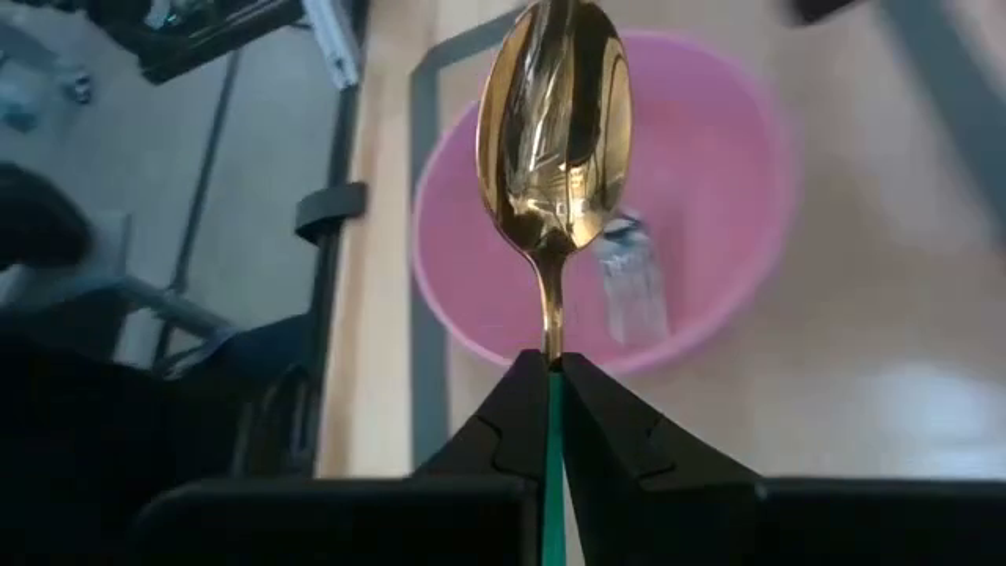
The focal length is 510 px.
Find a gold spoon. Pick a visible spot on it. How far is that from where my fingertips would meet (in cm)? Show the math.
Where the fingertips would meet: at (553, 372), depth ≈ 10.9 cm
Gold spoon: at (557, 96), depth ≈ 10.2 cm
Forward = object depth − fingertip depth = 10.2 − 10.9 = -0.7 cm
Right of the fingertips ≈ 0.0 cm
Down from the fingertips ≈ -5.7 cm
Distance = √(forward² + right² + down²) = √((-0.7)² + 0.0² + (-5.7)²) = 5.7 cm
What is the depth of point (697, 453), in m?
0.063
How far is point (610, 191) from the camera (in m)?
0.106
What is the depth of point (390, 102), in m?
0.350
